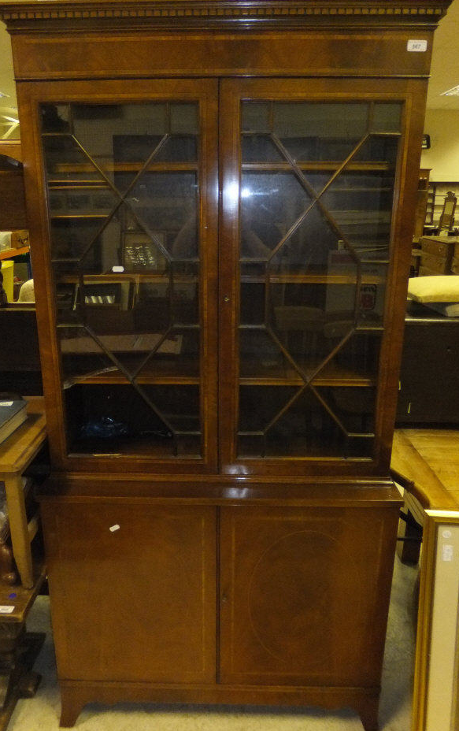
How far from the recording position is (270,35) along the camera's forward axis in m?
1.24

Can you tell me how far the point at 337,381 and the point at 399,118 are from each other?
71cm

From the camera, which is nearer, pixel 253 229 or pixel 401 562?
pixel 253 229

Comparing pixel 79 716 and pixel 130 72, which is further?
pixel 79 716

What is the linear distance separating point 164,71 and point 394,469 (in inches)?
50.8

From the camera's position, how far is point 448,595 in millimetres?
1427

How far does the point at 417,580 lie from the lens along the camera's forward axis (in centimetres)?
218

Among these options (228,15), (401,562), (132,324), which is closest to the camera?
(228,15)

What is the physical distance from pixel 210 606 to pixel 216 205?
3.97 ft

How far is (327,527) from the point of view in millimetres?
1528

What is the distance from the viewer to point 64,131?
1.34 m

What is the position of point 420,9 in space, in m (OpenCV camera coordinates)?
(0.45, -0.83, 1.19)

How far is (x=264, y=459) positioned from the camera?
1526 mm

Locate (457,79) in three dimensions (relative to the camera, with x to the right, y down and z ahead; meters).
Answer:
(2.67, -3.35, 5.98)

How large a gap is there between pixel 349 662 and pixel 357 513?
521mm

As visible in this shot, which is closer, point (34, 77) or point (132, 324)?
point (34, 77)

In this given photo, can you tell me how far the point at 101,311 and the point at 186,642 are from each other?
1.08 meters

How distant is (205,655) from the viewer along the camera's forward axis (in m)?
1.65

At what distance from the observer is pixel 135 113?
4.42ft

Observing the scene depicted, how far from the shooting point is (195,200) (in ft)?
4.56

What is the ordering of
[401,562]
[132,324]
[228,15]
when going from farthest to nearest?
[401,562]
[132,324]
[228,15]

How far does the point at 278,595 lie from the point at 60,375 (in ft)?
3.11

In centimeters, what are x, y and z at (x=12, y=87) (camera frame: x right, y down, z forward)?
(-277, -355, 655)
